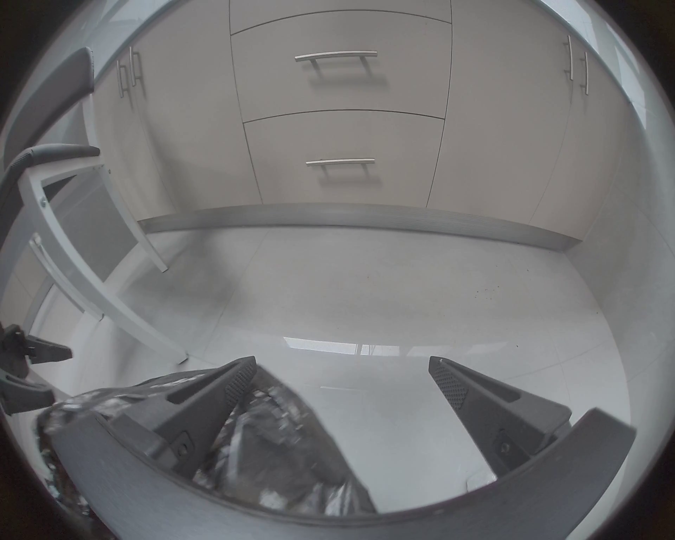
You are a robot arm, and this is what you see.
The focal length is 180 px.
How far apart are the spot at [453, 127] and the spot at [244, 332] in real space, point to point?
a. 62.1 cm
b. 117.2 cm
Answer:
a. 62.1 cm
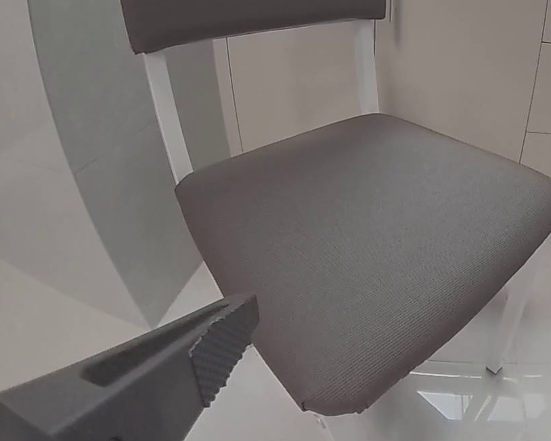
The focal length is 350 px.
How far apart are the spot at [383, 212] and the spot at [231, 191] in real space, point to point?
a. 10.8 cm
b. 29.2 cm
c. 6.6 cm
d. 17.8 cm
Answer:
d. 17.8 cm
